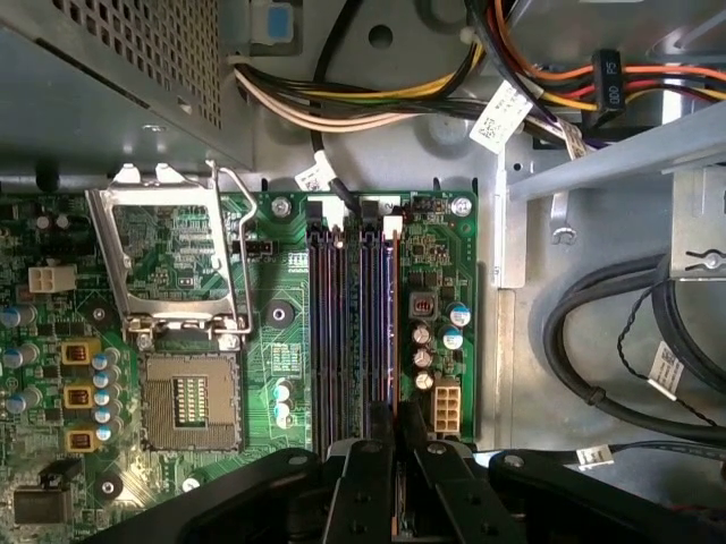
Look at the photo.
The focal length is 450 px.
### distance camera the ram at 393,329
Use inches.
7 inches.

### Distance from the empty processor socket at 194,407 to the pale power connector at 446,407, in inches?
4 inches.

### For this image, determine the depth of the pale power connector at 446,407. Use inches.
7 inches.

### camera to the empty processor socket at 194,407 distance pls
Use inches.
7 inches.

### Distance of the ram at 393,329 relative to the surface at 342,137, in inches?
3 inches.

